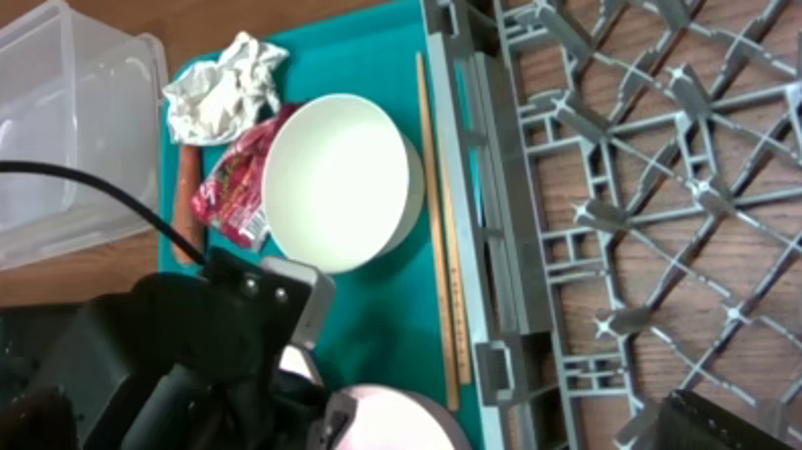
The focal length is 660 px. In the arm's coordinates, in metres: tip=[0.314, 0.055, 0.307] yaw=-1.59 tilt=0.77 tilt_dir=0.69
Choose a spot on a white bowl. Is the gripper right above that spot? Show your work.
White bowl: at (343, 167)
Spot straight below the gripper: (669, 315)
Gap right in the image ≈ -0.191 m
Gap up in the image ≈ 0.090 m
Image right, in the arm's axes = (cos(yaw), sin(yaw)) = (cos(-1.59), sin(-1.59)) = (-0.019, -1.000)
Image up, in the arm's axes = (-sin(yaw), cos(yaw)) = (1.000, -0.019)
Move = gap right · image right + gap up · image up = -0.191 · (-0.019, -1.000) + 0.090 · (1.000, -0.019) = (0.094, 0.189) m
New position = tip + move = (0.314, 0.055) + (0.094, 0.189) = (0.408, 0.244) m
Length of the move = √(0.094² + 0.189²) = 0.211 m
Lined up (within 0.02 m)? 0.211 ≥ 0.02, so no
